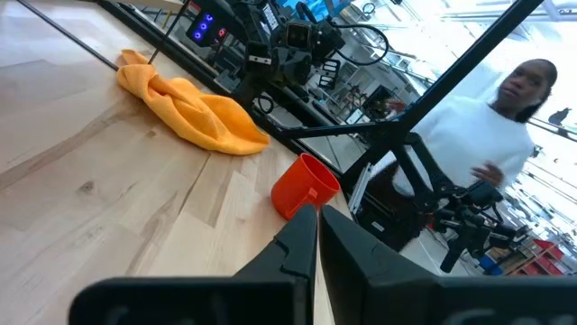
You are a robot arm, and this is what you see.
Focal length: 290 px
**Is the target, the cloth seen at (191, 112), left or right of where the fingers are?**
left

**Give me the fingertip distance to the mug seen at (303, 186). I need it in m. Digits only.**
0.349

**what's the forward distance to the cloth seen at (191, 112) from the fingertips along the tool axis
I need it in m. Digits only.**
0.342

